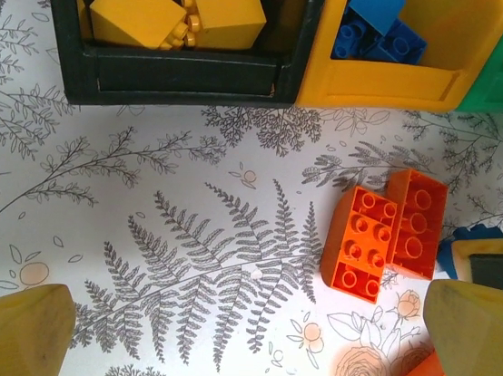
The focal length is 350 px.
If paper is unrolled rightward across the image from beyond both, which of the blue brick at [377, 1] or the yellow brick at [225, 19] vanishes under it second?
the blue brick
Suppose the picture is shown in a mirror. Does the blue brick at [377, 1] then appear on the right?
no
